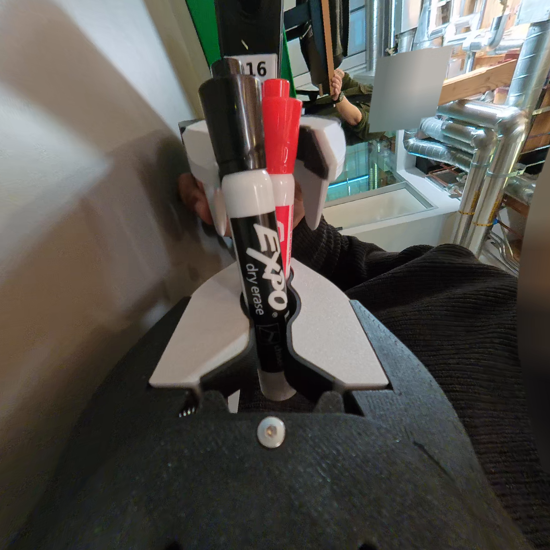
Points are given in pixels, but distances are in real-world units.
How long would a straight line from point [321, 332] to point [14, 514] be?
3.8in
Are the camera and point [321, 332] less than 2in apart? Reply YES or NO.
NO
What's farther from the viewpoint: point [186, 409] or point [286, 35]?
Point [286, 35]
How far is point [14, 514] from where the picture was taken?
2.4in
Depth reading at point [172, 1]?
9.0in
Tell me which of point [377, 221] and point [432, 383] sits nearer to the lens.
Point [432, 383]
